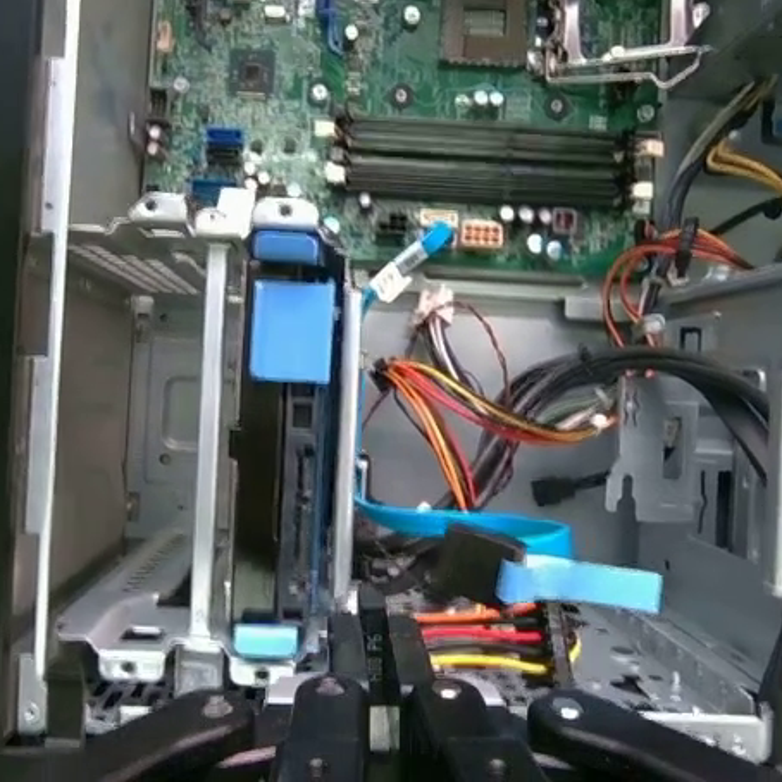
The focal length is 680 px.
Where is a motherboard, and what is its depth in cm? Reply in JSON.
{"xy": [371, 85], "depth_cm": 32.7}
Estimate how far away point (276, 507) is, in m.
0.19
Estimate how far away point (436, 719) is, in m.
0.10
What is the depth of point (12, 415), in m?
0.17
